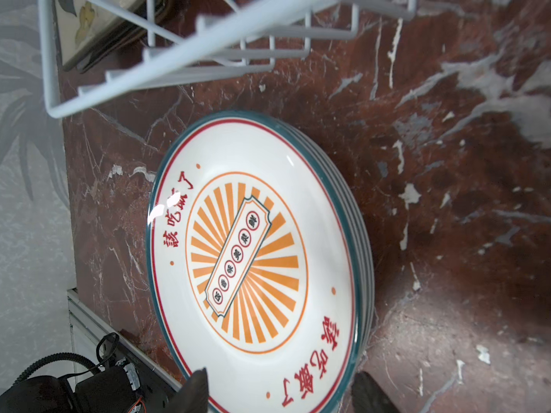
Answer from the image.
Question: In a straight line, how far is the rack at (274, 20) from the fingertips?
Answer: Approx. 10.0 centimetres

